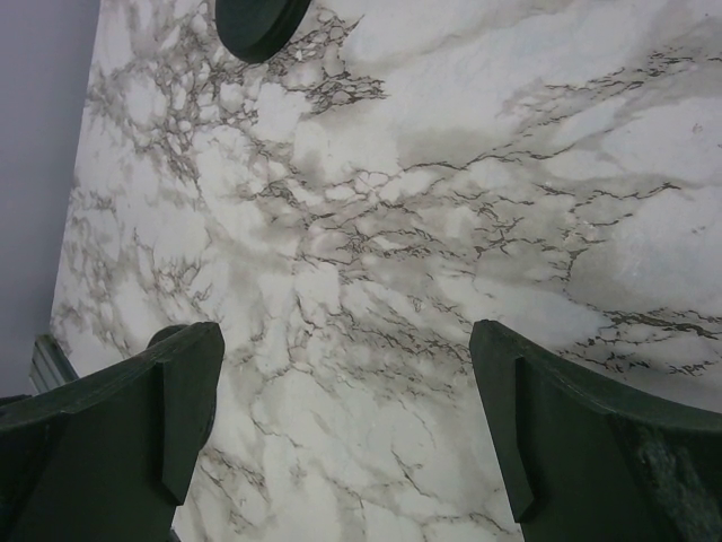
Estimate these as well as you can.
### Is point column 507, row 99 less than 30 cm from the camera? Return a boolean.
true

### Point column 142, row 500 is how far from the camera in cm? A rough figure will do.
9 cm

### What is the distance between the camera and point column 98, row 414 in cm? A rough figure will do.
8 cm

